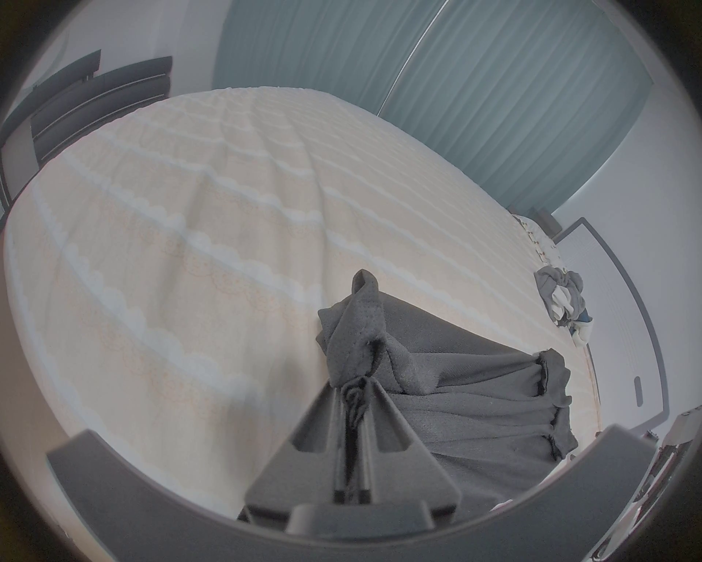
Q: Report the depth value at the surface at (299, 340). I need it in centimetres. A rough figure will do. Leave out the unit.
A: 12
Q: Is the surface at (329, 165) more distant from the camera than 10 centimetres? Answer yes or no.
A: yes
Q: Okay, the surface at (225, 313) versus the surface at (448, 149): which one's closer to the camera?
A: surface at (225, 313)
